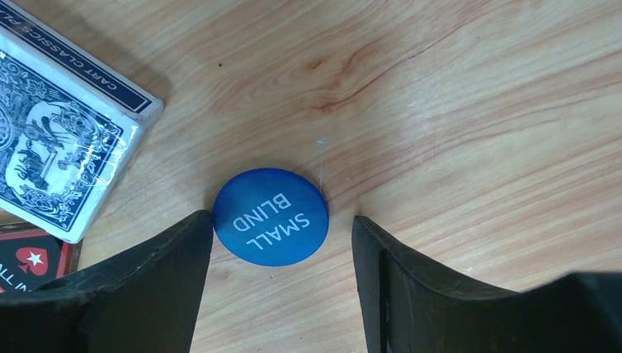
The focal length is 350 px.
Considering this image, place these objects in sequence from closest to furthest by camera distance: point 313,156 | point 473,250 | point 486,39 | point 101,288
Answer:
point 101,288 → point 486,39 → point 313,156 → point 473,250

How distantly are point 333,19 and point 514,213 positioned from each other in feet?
0.35

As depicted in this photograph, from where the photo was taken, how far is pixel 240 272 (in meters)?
0.17

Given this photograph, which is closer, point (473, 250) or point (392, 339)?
point (392, 339)

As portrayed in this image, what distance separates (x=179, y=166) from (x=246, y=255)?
4.8 centimetres

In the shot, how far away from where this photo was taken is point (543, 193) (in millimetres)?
145

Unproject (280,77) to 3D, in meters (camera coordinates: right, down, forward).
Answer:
(-0.010, -0.034, 0.121)

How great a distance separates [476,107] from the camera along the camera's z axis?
0.417 feet

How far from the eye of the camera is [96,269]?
8.3cm

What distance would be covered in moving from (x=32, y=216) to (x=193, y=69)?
82 mm

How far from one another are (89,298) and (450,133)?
0.397 feet

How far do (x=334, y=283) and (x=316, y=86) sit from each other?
95 millimetres

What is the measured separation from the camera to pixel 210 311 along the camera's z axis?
7.07 inches

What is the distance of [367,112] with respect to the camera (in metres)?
0.13

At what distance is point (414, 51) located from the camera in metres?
0.12

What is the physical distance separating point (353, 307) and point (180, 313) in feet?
0.32

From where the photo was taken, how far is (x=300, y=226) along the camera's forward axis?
0.480ft

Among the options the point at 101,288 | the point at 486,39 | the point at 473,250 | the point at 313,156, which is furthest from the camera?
the point at 473,250

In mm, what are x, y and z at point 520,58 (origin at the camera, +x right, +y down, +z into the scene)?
(69, -39, 119)

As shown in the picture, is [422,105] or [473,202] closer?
[422,105]

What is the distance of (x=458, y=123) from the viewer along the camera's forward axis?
5.12 inches

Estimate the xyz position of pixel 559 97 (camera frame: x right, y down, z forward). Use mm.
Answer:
(86, -27, 126)

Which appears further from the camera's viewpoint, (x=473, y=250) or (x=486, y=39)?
(x=473, y=250)
